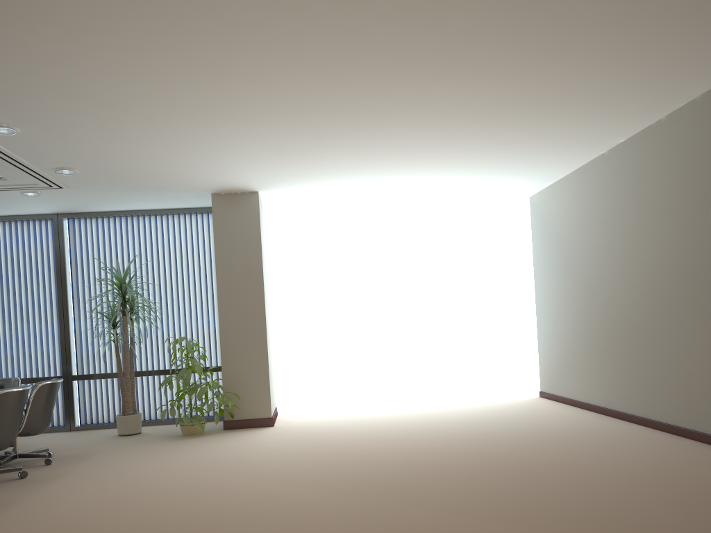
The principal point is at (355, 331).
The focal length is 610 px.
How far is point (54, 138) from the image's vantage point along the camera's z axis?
5.42 metres

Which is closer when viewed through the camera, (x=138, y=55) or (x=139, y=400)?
(x=138, y=55)

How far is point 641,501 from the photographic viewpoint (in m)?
3.90

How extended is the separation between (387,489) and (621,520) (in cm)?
163

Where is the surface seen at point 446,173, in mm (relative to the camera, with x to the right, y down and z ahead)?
(1124, -1944, 7540)

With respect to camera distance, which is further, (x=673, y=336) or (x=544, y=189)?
(x=544, y=189)

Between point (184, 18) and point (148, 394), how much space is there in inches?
245

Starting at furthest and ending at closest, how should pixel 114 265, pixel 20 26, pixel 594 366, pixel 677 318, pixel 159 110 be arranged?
pixel 114 265
pixel 594 366
pixel 677 318
pixel 159 110
pixel 20 26

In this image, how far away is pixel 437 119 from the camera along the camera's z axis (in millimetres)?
5516

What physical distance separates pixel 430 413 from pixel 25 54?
6.11 metres

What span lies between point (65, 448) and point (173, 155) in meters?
3.64

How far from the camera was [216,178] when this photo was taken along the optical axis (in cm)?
713

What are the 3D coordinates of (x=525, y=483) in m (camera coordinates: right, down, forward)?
(1.25, 1.11, 4.48)

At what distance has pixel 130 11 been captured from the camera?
3407mm

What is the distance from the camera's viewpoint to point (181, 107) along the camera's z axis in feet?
15.9

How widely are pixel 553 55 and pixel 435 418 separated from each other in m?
4.68

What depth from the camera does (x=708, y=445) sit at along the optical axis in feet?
17.7

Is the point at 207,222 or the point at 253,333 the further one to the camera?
the point at 207,222

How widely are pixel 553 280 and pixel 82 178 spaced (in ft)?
20.2

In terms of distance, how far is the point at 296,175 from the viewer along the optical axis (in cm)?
719

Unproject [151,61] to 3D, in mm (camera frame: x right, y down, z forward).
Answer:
(-1342, -1781, 4034)

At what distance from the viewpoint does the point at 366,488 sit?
4584 millimetres

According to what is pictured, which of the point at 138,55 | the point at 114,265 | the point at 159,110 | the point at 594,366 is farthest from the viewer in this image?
the point at 114,265
